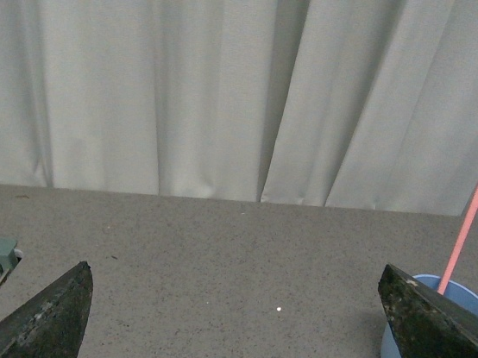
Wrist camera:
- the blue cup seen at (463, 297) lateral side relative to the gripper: right
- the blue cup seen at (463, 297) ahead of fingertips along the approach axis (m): 0.18
